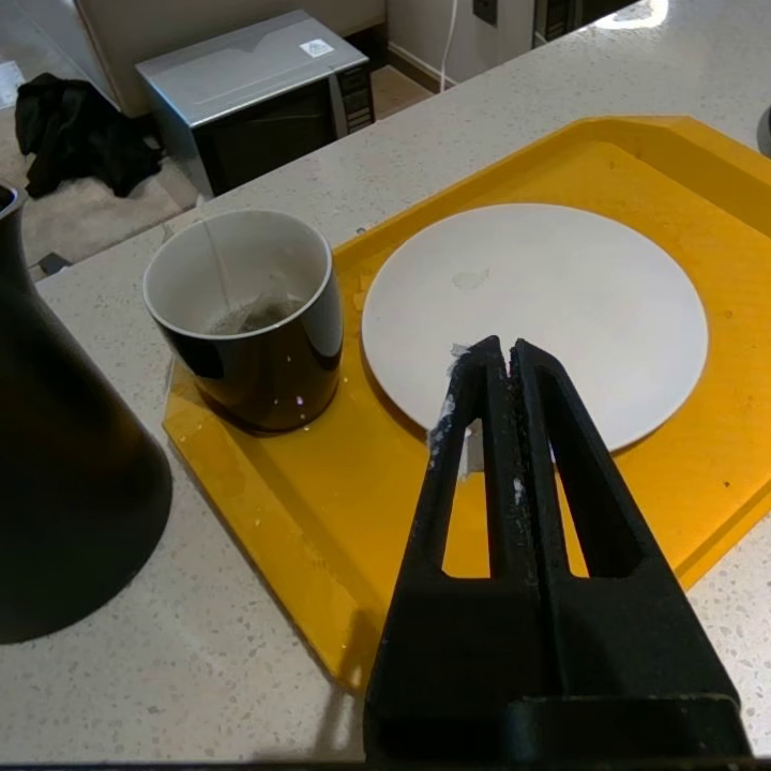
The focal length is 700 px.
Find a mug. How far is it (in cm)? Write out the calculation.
Position in the image: (239, 285)
Edges: (202, 222), (323, 410)
Span in the image = √((323 − 202)² + (410 − 222)²) = 224 px
True span ≈ 11.6 cm
Distance = focal length × true span / span in the image = 700 × 11.6 / 224 = 36.2 cm
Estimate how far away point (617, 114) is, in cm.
57.3
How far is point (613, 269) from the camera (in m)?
0.447
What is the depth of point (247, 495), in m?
0.340
